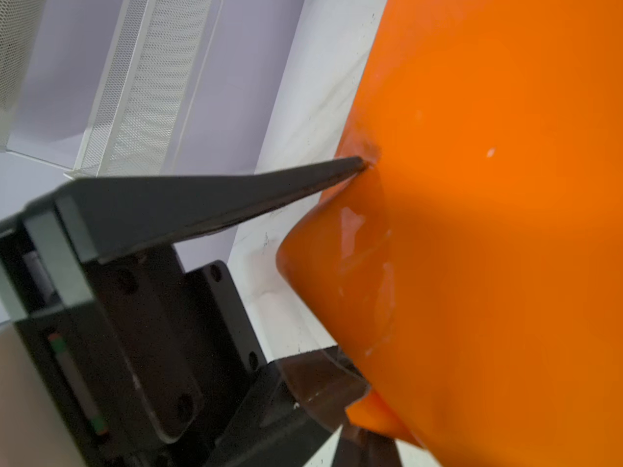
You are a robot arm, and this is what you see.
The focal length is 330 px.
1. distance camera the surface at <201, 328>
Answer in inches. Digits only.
5.5
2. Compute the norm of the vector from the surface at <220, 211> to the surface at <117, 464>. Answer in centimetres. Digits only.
7.5
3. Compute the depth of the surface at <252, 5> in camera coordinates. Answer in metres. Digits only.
0.601
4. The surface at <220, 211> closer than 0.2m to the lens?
Yes
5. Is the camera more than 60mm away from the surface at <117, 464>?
Yes
